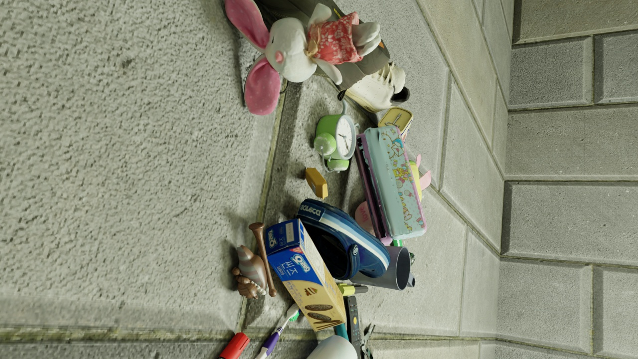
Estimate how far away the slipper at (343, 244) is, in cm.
75.9
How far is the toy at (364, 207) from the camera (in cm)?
96.4
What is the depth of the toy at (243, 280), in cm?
60.3
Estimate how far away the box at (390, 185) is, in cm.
84.9
